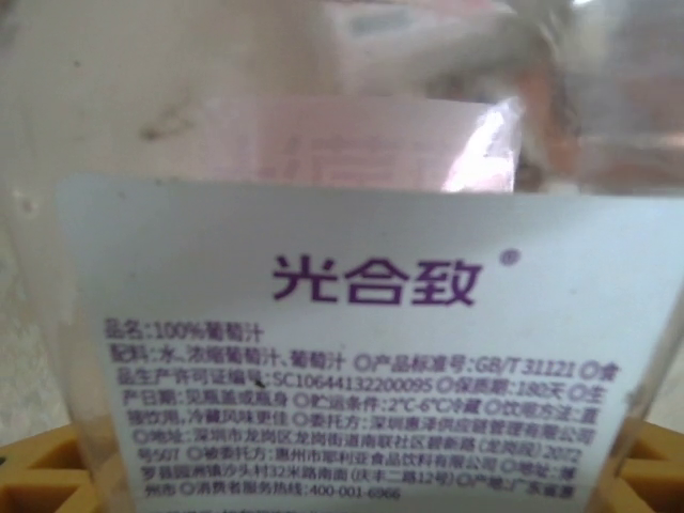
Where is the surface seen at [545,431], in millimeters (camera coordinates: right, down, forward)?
(24, 21, 48)

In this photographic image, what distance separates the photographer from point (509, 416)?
0.156ft

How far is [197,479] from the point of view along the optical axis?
0.173 ft

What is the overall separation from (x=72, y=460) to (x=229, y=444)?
1.33 inches

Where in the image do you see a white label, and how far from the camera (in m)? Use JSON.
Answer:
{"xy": [363, 353], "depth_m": 0.045}

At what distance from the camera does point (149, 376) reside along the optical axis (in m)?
0.049

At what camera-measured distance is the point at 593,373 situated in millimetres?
44

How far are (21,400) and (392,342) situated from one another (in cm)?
26.3

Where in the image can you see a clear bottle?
(321, 139)

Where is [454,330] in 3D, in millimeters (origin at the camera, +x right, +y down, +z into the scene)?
(12, 8, 43)

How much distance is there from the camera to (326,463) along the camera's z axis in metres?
0.051

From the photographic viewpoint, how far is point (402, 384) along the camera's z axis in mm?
47

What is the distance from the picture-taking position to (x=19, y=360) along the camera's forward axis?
8.89 inches

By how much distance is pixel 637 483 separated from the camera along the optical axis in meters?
0.054
